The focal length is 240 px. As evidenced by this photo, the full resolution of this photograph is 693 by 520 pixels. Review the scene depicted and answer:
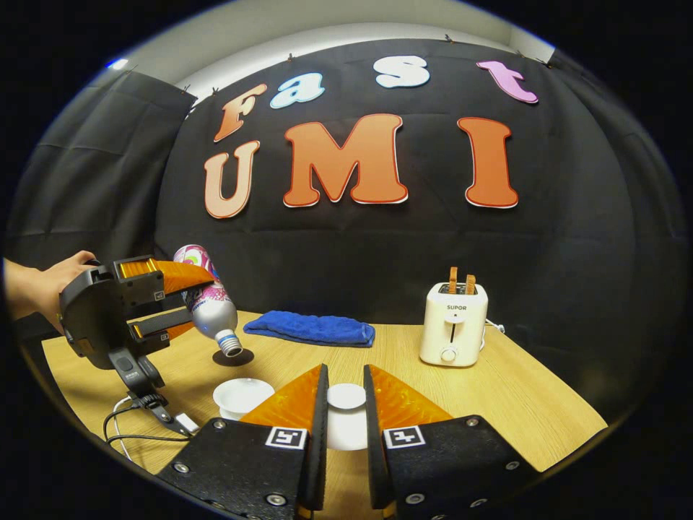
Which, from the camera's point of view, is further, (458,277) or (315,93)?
(315,93)

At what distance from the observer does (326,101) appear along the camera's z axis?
0.643 meters

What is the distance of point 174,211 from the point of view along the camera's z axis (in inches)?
34.48

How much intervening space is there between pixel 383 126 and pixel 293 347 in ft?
2.455

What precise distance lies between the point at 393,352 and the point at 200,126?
1.506 meters

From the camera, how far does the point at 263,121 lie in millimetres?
739

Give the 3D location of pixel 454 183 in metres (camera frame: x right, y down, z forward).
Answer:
(0.282, -0.229, 0.523)

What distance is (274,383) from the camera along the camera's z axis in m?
0.367

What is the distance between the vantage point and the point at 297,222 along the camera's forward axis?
0.706 metres

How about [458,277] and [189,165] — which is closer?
[458,277]

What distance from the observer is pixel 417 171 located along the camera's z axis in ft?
1.820

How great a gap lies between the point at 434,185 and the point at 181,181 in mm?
1138

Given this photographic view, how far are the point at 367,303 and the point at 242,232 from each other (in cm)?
52.1

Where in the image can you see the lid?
(346,396)

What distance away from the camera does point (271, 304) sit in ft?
2.510

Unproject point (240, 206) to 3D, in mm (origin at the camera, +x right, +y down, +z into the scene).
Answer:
(-393, -229, 769)

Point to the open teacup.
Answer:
(238, 396)

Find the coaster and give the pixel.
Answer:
[232, 357]

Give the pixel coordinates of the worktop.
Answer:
[514,404]

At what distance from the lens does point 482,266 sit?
53.7 cm
